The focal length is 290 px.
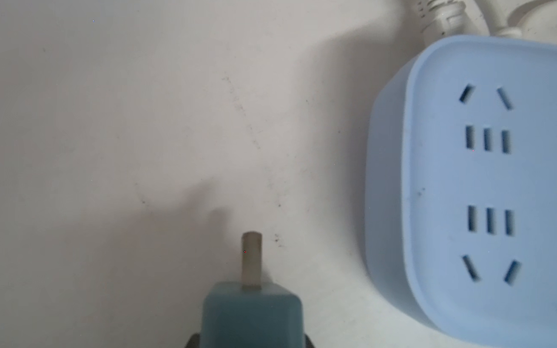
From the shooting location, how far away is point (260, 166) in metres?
0.12

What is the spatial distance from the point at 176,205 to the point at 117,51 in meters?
0.07

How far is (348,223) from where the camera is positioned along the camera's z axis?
0.12 m

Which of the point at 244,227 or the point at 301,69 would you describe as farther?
the point at 301,69

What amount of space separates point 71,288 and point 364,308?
0.371ft

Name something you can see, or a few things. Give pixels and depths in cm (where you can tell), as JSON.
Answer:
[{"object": "teal plug", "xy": [251, 320]}, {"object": "table", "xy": [39, 156], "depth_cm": 10.9}, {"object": "blue socket block", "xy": [513, 200], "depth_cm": 10.0}]

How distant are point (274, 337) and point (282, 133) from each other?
0.08 metres

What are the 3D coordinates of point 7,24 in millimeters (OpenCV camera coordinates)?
(-126, -65, 122)

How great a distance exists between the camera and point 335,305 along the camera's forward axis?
11.4 cm

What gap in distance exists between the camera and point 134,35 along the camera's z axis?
131 mm

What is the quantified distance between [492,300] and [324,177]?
6.6 centimetres

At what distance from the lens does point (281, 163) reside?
12.5 cm

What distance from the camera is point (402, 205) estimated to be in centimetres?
9.5

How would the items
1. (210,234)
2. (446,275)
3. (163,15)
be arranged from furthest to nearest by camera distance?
(163,15), (210,234), (446,275)

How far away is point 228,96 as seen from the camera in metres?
0.13

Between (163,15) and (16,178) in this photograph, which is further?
(163,15)

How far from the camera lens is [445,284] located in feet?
0.30

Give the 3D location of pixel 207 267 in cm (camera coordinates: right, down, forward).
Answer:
(-2.8, 3.4, 11.0)
